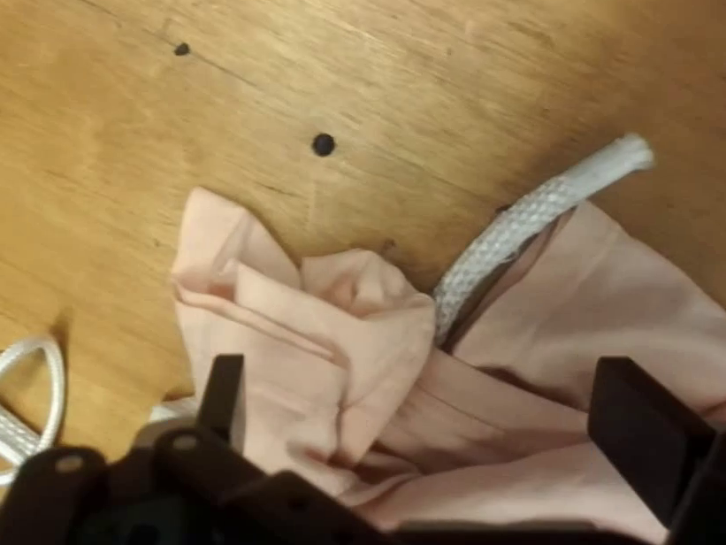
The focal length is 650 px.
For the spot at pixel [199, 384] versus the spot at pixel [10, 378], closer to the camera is the spot at pixel [199, 384].
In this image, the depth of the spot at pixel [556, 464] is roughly 22.9 cm.
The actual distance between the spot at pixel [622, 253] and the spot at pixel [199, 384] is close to 16.9 cm.
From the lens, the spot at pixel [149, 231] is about 27.7 cm away.
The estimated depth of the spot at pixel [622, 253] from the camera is 26.0 cm.
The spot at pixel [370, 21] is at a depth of 25.7 cm.
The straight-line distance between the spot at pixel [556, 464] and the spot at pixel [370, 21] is 17.8 cm.
